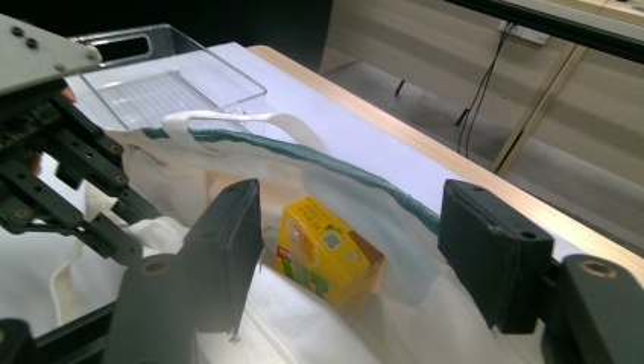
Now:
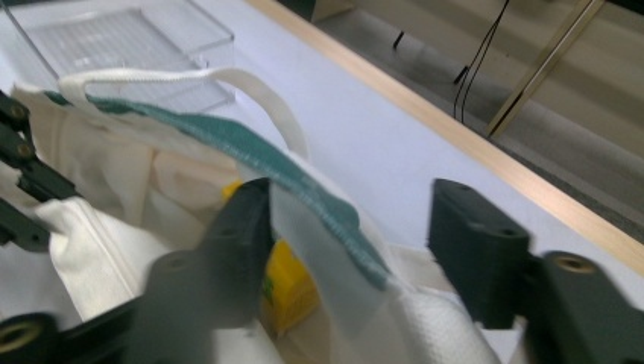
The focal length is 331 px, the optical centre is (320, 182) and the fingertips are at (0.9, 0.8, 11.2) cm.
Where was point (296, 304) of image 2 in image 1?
[349, 303]
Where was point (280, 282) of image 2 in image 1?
[338, 282]
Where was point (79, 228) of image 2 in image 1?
[171, 240]
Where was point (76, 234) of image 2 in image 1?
[168, 245]
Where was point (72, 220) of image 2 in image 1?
[163, 235]
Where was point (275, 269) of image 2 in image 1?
[334, 270]
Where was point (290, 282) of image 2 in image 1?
[348, 280]
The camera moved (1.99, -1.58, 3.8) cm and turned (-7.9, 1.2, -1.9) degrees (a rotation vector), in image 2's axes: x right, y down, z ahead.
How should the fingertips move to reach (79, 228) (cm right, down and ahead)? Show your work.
In image 1: (171, 240)
Lens distortion: small
Corrected for the turn = (171, 240) rotated by (7.9, -1.2, 1.9) degrees = (164, 189)
Parallax in x = 164 - 79 = 85 px
Pixels from centre = 164 - 320 = -156 px
Depth = (focal length · move right - pixels from centre · move ahead) / parallax = (331 · 1.99 - (-156) · 3.8) / 85 = (658.69 - (-592.8)) / 85 = 1251.49 / 85 = 14.7 cm
Right of the camera = (x - centre x) · depth / focal length = (79 - 320) · 14.7 / 331 = -10.7 cm
Down from the camera = (y - centre y) · depth / focal length = (228 - 182) · 14.7 / 331 = 2.0 cm
Offset = (right, down, depth) - fingertips = (-10.7, 2.0, 14.7) - (0.9, 0.8, 11.2) = (-11.6, 1.2, 3.5) cm
If I closed now, would that point be between the fingertips? no
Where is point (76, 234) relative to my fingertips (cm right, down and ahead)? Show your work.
In image 1: (168, 245)
Lens distortion: small
Corrected for the turn = (168, 245) rotated by (7.9, -1.2, 1.9) degrees = (161, 194)
Parallax in x = 161 - 76 = 85 px
Pixels from centre = 161 - 320 = -159 px
Depth = (focal length · move right - pixels from centre · move ahead) / parallax = (331 · 1.99 - (-159) · 3.8) / 85 = (658.69 - (-604.2)) / 85 = 1262.89 / 85 = 14.9 cm
Right of the camera = (x - centre x) · depth / focal length = (76 - 320) · 14.9 / 331 = -11.0 cm
Down from the camera = (y - centre y) · depth / focal length = (234 - 182) · 14.9 / 331 = 2.3 cm
Offset = (right, down, depth) - fingertips = (-11.0, 2.3, 14.9) - (0.9, 0.8, 11.2) = (-11.9, 1.5, 3.7) cm
If I closed now, would that point be between the fingertips? no
